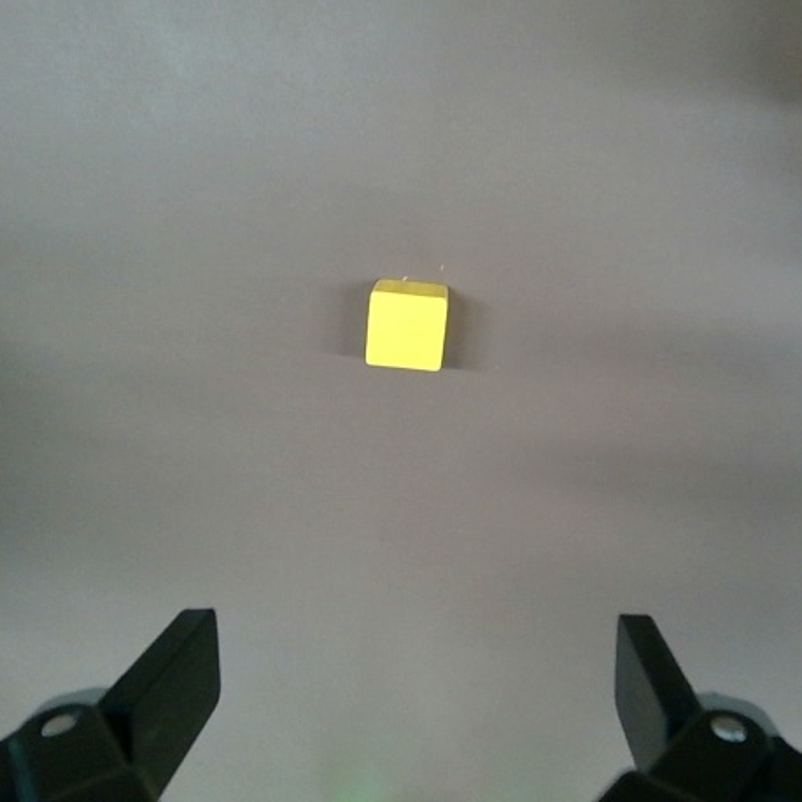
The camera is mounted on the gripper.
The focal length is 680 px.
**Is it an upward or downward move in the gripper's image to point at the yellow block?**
Move the hand up.

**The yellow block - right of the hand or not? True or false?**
False.

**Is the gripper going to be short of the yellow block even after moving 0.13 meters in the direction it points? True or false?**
True.

